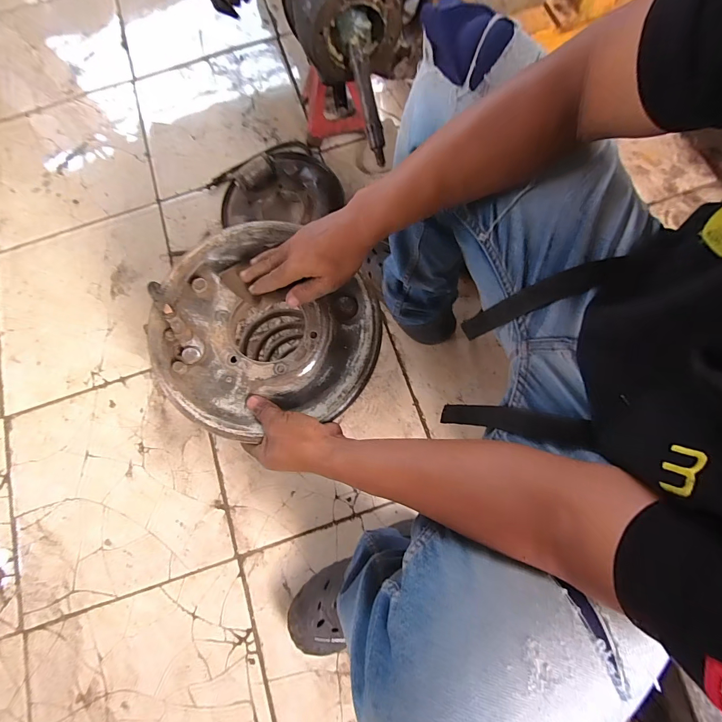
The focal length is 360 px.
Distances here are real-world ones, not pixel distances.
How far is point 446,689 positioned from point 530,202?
40.6cm

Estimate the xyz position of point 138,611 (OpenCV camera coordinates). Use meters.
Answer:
(-0.396, 0.445, 0.646)

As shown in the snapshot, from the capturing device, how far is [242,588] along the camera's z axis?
65.2cm

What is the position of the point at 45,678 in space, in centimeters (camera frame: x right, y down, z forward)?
(-53.7, 54.0, 61.8)

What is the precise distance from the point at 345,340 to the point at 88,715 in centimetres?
76.8

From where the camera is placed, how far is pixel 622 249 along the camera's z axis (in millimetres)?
366

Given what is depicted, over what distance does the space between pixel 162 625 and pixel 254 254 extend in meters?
0.658

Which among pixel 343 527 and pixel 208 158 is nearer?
pixel 343 527

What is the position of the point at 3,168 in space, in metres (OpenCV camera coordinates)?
(-0.881, -0.474, 0.894)

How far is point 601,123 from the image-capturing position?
28.6 centimetres

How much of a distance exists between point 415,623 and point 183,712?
0.631m

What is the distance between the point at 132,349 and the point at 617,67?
85.6 centimetres

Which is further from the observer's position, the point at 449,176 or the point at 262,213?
the point at 262,213

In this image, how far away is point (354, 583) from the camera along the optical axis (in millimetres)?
480

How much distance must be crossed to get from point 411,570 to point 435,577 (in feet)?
0.067

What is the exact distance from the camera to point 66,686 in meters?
0.616

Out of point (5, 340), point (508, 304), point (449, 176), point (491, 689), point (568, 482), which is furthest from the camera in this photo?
point (5, 340)

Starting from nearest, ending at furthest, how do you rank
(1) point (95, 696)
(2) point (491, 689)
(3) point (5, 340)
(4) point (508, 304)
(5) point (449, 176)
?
1. (2) point (491, 689)
2. (5) point (449, 176)
3. (4) point (508, 304)
4. (1) point (95, 696)
5. (3) point (5, 340)

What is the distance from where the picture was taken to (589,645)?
22.5 cm

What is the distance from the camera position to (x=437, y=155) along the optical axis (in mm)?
325

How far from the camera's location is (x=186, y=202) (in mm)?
857

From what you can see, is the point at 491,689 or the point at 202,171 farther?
the point at 202,171

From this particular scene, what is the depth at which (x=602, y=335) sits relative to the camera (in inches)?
11.74
